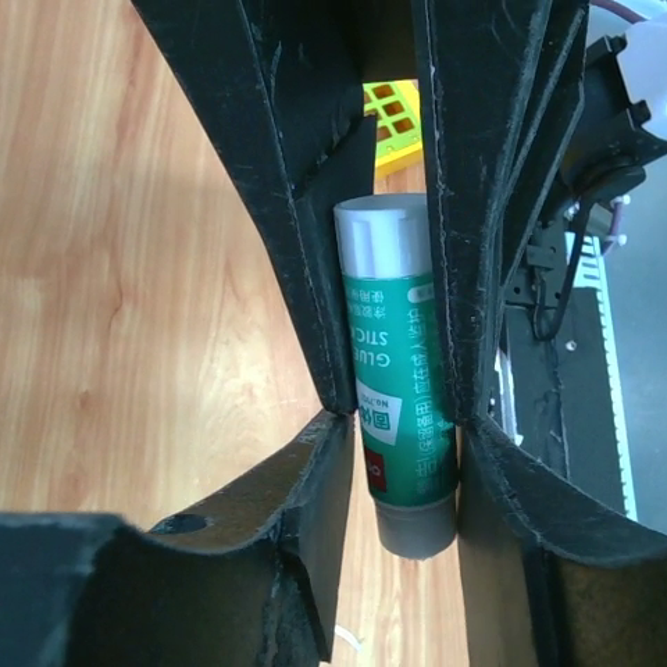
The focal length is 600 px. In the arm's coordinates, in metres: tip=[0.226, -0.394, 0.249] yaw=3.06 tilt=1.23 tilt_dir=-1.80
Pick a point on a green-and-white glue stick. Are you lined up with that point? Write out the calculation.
Green-and-white glue stick: at (382, 223)
Going straight down, the gripper lands at: (402, 409)
Gap right in the image ≈ -0.026 m
Gap up in the image ≈ 0.020 m
Image right, in the arm's axes = (cos(yaw), sin(yaw)) = (cos(3.06), sin(3.06)) = (-0.997, 0.082)
Image up, in the arm's axes = (-sin(yaw), cos(yaw)) = (-0.082, -0.997)
Move = gap right × image right + gap up × image up = -0.026 × (-0.997, 0.082) + 0.020 × (-0.082, -0.997) = (0.024, -0.022) m
Goal = tip + move = (0.226, -0.394) + (0.024, -0.022) = (0.250, -0.416) m
Distance to move = √(0.024² + (-0.022)²) = 0.033 m
Lined up (within 0.02 m)? 0.033 ≥ 0.02, so no
